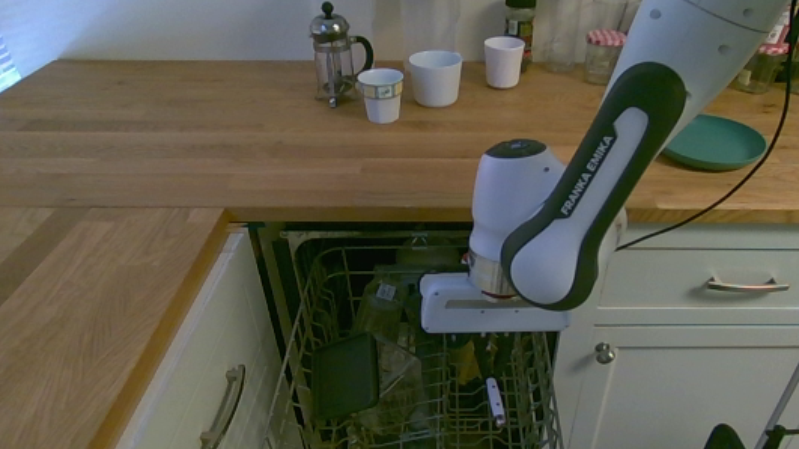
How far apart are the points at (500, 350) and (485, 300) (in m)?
0.090
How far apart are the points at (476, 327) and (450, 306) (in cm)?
4.7
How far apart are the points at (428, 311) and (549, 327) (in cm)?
16.4
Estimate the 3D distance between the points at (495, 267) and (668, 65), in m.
0.297
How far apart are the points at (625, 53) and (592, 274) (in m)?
0.201
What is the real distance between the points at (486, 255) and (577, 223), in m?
0.170
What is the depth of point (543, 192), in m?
0.663
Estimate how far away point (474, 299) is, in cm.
76.4
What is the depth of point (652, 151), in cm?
51.2
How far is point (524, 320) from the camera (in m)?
0.783
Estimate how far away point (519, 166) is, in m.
0.646
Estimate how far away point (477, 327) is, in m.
0.785
